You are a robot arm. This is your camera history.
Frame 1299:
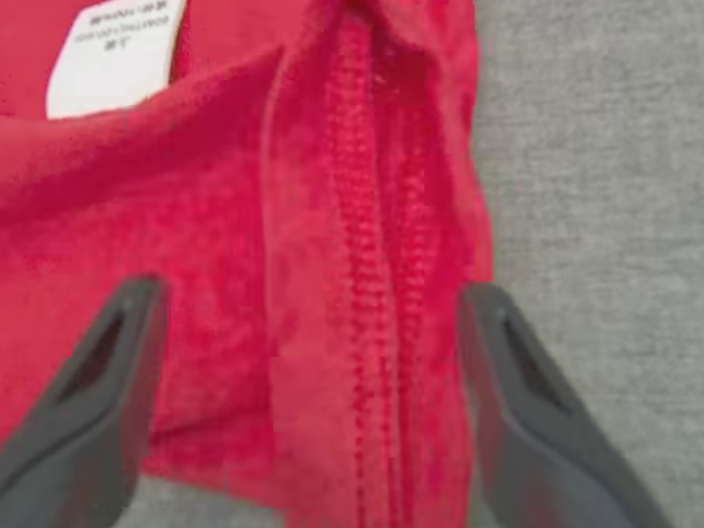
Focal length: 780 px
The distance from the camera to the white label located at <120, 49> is 0.146 m.
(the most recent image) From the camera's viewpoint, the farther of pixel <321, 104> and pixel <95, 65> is pixel <95, 65>.
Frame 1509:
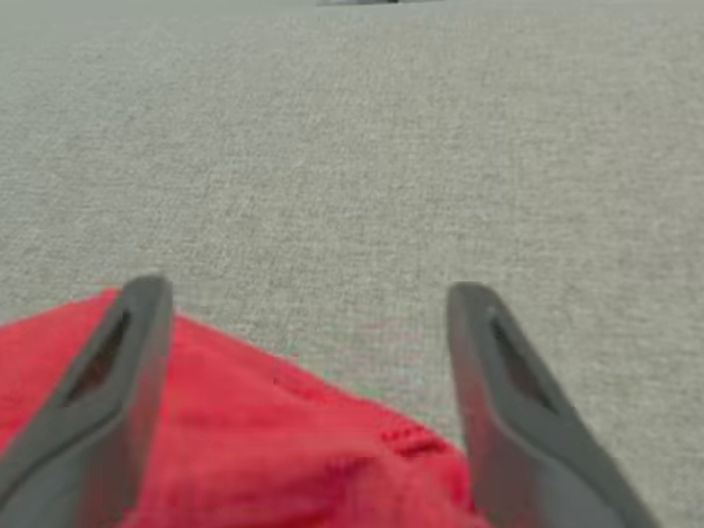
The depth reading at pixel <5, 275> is 0.217 m.
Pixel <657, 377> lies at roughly 0.167 m from the camera.
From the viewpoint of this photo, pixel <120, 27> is 0.371 m away.
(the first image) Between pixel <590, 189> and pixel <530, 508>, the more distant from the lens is pixel <590, 189>.
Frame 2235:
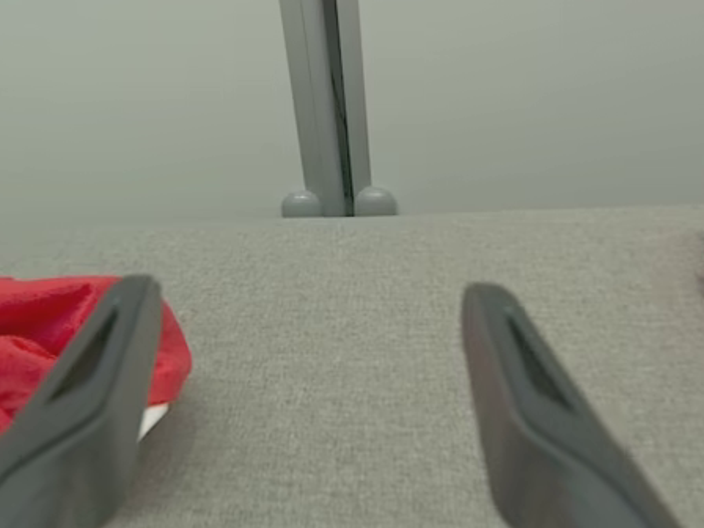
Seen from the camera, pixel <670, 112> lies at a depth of 0.645 m.
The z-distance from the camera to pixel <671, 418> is 0.261 m.
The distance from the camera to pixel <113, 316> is 0.095 m.
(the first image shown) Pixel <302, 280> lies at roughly 0.118 m from the camera.
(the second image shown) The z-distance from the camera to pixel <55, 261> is 0.220 m.
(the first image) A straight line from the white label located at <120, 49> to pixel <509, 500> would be 0.110 m long.
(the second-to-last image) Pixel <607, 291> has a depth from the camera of 0.186 m.
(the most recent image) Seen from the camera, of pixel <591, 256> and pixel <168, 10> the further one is pixel <168, 10>.
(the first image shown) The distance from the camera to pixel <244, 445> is 0.122 m.
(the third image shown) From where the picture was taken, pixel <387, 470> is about 0.248 m away.
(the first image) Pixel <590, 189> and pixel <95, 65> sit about 0.095 m from each other.
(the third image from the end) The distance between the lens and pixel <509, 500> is 0.086 m.
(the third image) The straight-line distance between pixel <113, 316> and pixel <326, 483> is 0.166 m.
